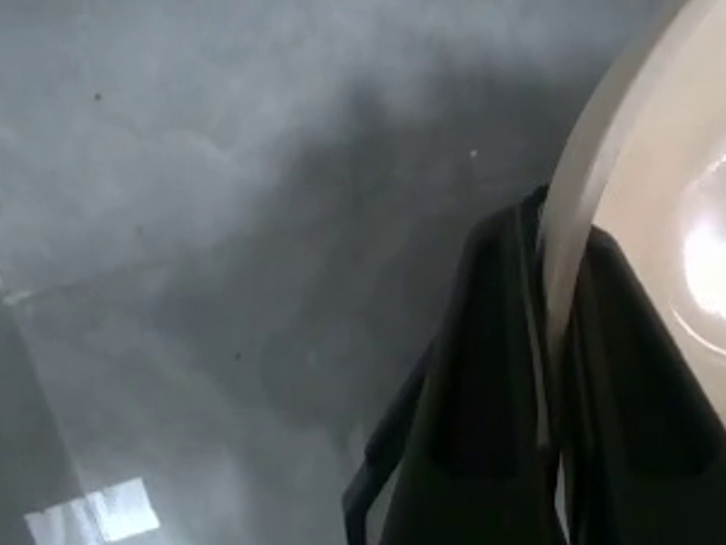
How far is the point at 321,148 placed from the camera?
24.45 inches

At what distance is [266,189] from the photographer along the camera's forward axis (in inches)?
24.74

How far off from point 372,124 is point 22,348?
324 millimetres

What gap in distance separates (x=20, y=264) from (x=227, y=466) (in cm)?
23.0

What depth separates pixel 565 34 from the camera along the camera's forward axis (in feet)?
1.972

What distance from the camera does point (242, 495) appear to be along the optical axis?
0.699 m

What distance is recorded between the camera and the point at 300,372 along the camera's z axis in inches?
26.35

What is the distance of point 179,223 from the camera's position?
634 millimetres

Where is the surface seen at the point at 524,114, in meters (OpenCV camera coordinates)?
(0.130, -0.127, 0.616)

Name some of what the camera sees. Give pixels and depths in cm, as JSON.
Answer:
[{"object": "grey tiled floor", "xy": [75, 196], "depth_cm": 62.7}]

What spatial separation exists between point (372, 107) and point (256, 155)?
96mm

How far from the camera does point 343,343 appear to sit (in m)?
0.662

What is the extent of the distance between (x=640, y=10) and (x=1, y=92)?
48.3 centimetres

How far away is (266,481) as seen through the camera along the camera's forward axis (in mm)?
696

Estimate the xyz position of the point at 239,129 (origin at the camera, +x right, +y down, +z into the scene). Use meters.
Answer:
(-0.090, -0.109, 0.617)
